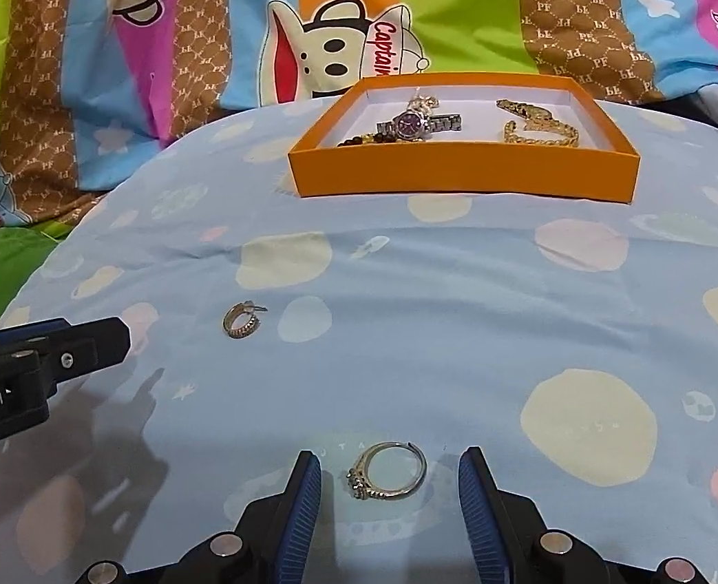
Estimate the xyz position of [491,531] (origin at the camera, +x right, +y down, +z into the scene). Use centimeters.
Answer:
(2.8, 4.9, 7.6)

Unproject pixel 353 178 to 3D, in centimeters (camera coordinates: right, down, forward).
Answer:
(-0.4, -6.9, 25.2)

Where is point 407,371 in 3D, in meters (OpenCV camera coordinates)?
(0.017, 0.028, 0.151)

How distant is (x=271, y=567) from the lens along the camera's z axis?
0.223 feet

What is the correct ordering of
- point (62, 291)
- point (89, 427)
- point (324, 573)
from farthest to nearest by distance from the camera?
1. point (62, 291)
2. point (89, 427)
3. point (324, 573)

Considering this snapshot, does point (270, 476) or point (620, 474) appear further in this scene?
point (270, 476)

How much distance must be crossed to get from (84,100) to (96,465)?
57.9 cm

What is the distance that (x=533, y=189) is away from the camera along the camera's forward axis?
22.7 centimetres

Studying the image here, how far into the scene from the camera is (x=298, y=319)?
0.183 m

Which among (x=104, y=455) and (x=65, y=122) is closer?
(x=104, y=455)

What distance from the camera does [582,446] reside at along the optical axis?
0.114 m

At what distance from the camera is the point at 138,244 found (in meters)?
0.280

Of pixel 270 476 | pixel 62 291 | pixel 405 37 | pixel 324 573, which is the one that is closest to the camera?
pixel 324 573

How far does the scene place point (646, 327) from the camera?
0.143m

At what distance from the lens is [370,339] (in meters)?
0.166

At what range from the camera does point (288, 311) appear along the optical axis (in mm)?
189

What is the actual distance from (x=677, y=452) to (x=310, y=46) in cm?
53.4

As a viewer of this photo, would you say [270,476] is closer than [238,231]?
Yes

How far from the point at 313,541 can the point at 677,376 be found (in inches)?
5.51

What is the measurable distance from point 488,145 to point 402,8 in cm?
36.7

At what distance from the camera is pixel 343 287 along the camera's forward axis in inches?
7.61

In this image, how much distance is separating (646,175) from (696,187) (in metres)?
0.039

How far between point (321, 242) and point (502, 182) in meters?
0.106
